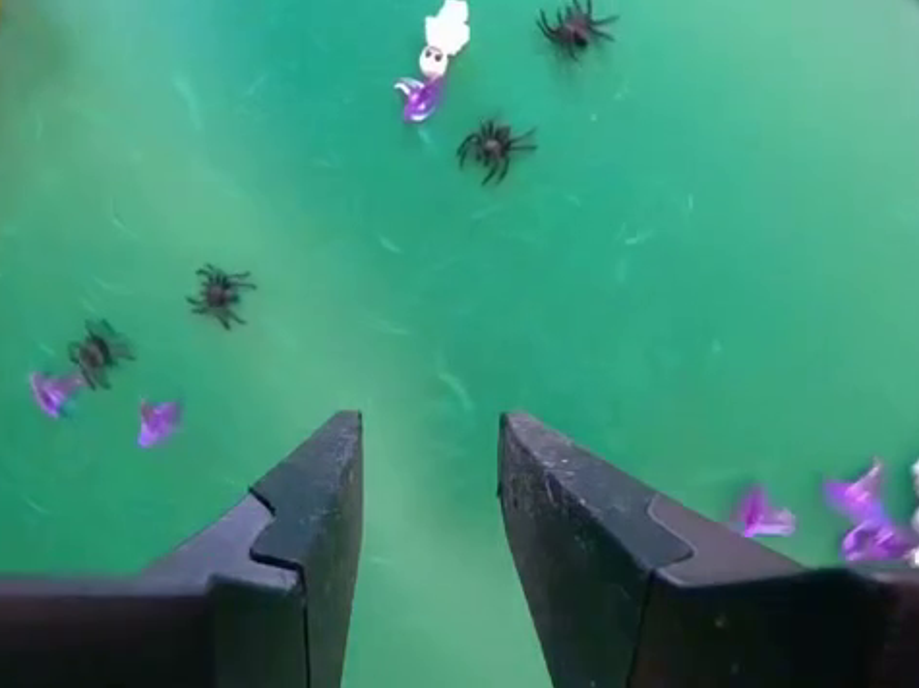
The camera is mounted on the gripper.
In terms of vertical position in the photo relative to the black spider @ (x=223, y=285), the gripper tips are further down.
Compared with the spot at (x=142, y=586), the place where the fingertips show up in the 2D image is higher.
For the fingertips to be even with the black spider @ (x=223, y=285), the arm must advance 7.6 in.
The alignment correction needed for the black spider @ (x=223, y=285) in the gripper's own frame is 3.4 in to the left and 1.0 in down.
